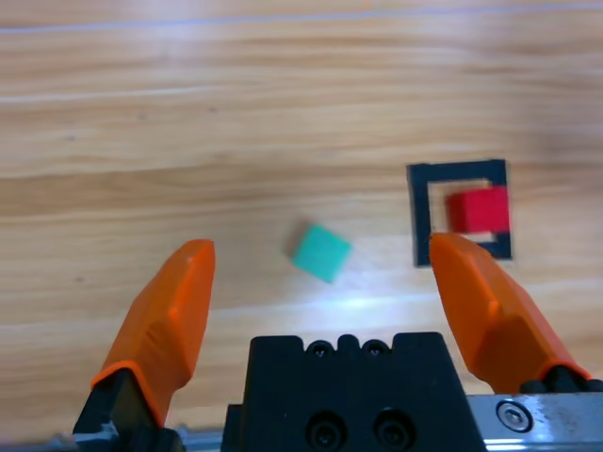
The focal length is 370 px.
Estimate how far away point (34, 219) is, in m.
0.353
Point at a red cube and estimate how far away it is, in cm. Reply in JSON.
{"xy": [476, 211], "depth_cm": 33.3}
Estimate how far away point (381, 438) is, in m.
0.062
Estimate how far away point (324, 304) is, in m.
0.363
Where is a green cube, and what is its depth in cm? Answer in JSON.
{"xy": [321, 254], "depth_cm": 32.3}
